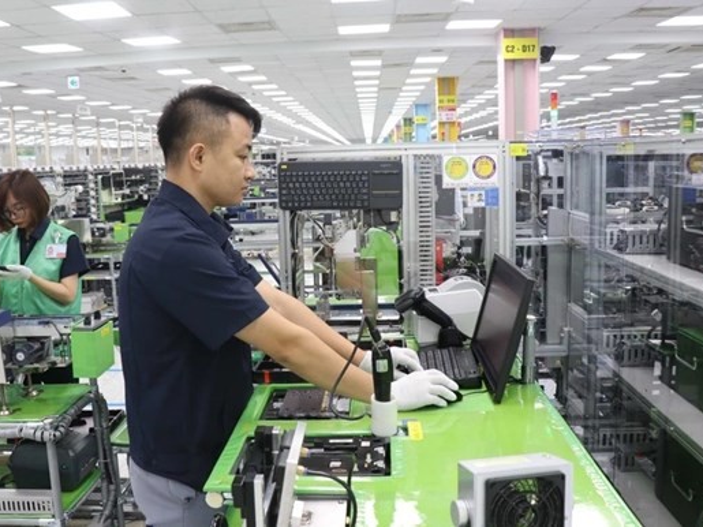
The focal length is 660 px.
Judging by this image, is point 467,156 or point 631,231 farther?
point 631,231

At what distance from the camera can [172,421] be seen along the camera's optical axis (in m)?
1.68

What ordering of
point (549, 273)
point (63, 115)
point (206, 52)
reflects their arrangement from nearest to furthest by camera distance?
point (549, 273), point (206, 52), point (63, 115)

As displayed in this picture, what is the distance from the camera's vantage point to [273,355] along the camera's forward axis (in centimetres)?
163

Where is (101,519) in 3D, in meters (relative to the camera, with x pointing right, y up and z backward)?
(-1.13, -1.15, -2.95)

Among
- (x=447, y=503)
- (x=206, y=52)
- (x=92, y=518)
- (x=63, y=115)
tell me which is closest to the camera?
(x=447, y=503)

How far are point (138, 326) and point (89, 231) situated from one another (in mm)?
7201

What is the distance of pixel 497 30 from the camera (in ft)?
29.6

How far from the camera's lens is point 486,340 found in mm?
2179

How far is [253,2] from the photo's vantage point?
6889 mm

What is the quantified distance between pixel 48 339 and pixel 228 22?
5987 mm

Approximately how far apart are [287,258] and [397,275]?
0.70m

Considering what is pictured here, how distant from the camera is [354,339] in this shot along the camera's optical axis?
8.88 ft

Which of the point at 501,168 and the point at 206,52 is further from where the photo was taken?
the point at 206,52

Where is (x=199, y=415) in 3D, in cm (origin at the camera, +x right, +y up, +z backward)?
(-39, -39, -170)

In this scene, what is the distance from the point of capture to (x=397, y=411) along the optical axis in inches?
72.0

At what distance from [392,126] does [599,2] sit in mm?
18945

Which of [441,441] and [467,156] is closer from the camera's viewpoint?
[441,441]

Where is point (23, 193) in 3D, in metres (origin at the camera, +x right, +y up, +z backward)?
(-1.65, 0.35, -3.28)

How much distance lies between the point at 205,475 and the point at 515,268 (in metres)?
1.05

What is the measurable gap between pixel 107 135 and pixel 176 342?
88.6 feet

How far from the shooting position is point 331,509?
143 cm

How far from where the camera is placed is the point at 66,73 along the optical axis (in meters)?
10.5
